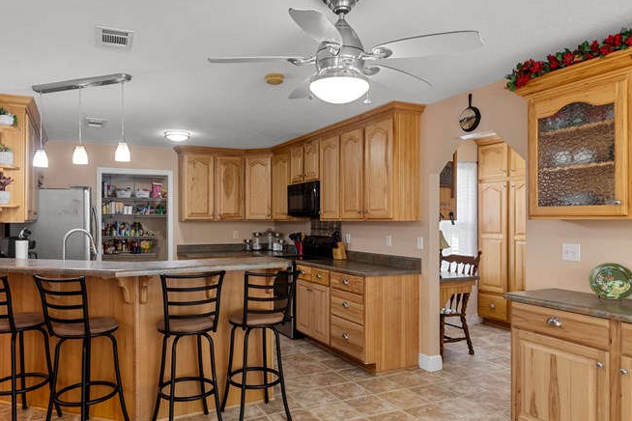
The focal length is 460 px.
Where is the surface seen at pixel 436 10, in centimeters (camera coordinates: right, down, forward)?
(59, -100, 236)

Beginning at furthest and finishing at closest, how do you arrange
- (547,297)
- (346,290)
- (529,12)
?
(346,290), (547,297), (529,12)

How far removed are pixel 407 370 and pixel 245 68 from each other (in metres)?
3.04

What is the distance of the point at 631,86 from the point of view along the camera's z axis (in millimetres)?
2650

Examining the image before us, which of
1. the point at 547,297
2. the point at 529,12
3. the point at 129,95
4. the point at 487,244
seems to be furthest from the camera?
the point at 487,244

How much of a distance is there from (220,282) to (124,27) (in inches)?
62.7

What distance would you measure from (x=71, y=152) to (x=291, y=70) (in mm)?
4066

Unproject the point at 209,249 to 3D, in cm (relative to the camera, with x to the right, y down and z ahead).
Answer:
(-162, 59, 681)

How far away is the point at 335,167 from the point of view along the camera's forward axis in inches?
203

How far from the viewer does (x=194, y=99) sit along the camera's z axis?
3.92m

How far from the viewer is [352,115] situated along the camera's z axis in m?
4.78

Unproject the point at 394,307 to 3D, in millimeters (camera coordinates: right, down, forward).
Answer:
(705, 893, 4310)

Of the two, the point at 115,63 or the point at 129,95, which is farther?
the point at 129,95

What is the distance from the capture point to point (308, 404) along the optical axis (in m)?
3.50

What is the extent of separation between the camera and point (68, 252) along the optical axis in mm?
4381

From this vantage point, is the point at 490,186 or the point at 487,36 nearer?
the point at 487,36

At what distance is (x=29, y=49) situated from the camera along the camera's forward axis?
2.69 metres

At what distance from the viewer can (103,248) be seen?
21.2ft

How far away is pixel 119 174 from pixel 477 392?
5213 mm

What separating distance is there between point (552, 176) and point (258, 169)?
435cm

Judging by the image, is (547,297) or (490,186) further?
(490,186)

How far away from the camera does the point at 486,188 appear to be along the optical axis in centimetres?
623

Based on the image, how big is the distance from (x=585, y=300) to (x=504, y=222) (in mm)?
3282
